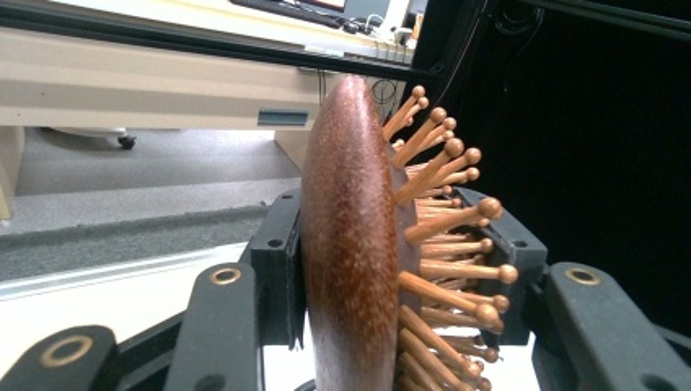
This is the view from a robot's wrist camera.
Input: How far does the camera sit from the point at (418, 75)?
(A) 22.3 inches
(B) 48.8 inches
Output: (B)
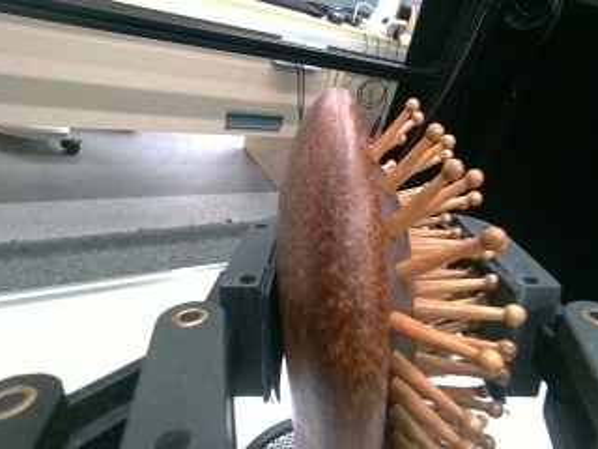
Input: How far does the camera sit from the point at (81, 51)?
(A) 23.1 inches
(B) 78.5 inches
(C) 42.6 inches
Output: (C)
